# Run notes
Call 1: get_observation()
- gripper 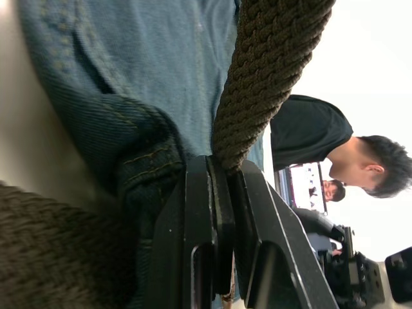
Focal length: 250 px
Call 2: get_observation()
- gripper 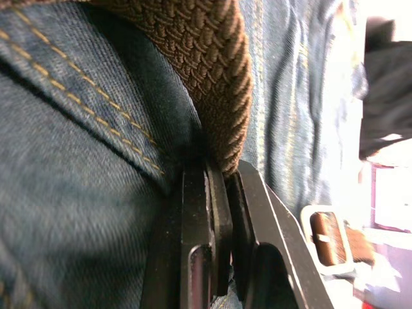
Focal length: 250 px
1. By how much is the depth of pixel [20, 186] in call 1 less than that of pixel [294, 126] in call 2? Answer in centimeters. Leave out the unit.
10.7
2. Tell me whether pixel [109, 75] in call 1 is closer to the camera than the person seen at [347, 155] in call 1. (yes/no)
Yes
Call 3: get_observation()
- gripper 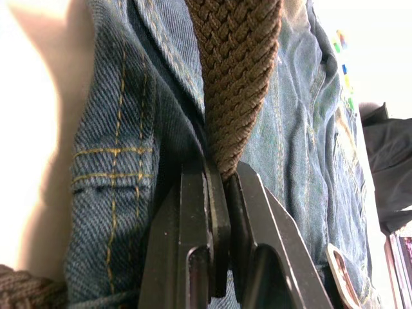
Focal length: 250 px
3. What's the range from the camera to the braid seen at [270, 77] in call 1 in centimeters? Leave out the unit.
6.1
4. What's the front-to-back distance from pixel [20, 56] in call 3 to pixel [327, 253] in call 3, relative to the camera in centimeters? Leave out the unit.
11.6
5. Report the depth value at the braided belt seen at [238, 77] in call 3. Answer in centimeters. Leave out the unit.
6.3
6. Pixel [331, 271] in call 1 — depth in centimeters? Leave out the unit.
24.0
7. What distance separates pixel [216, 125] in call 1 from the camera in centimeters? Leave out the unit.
7.6
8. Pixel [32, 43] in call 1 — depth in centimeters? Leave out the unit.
8.1
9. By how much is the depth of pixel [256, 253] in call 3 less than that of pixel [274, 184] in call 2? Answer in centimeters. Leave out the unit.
9.3
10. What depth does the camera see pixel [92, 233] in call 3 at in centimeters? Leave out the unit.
6.5
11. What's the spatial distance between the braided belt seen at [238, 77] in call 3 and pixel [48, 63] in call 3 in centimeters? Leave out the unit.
5.6
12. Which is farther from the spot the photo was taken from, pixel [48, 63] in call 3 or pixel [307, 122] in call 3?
pixel [307, 122] in call 3
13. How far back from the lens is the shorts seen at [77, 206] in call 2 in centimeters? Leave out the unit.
6.7
